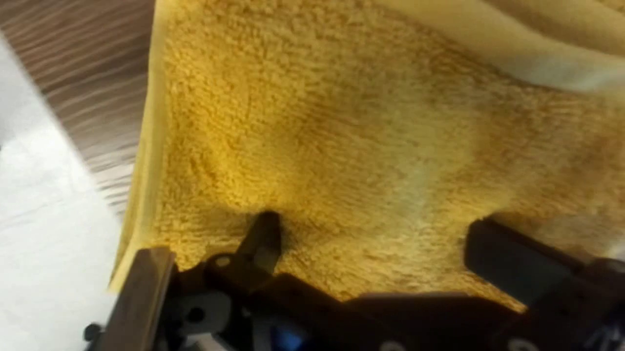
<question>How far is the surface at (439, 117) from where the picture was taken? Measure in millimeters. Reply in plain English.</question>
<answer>From the viewpoint of this photo, the surface at (439, 117) is 127 millimeters away.</answer>
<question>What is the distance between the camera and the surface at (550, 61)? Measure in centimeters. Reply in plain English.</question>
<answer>Looking through the camera, the surface at (550, 61) is about 11.6 centimeters away.</answer>
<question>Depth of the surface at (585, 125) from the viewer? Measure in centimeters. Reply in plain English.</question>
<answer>The surface at (585, 125) is at a depth of 12.3 centimeters.</answer>
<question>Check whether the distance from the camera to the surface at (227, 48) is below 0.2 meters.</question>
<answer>yep</answer>
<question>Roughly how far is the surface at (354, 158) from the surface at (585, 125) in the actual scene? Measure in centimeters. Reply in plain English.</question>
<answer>distance from the surface at (354, 158) to the surface at (585, 125) is roughly 8.0 centimeters</answer>
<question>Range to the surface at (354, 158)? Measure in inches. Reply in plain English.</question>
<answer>The surface at (354, 158) appears at a camera distance of 5.1 inches.</answer>
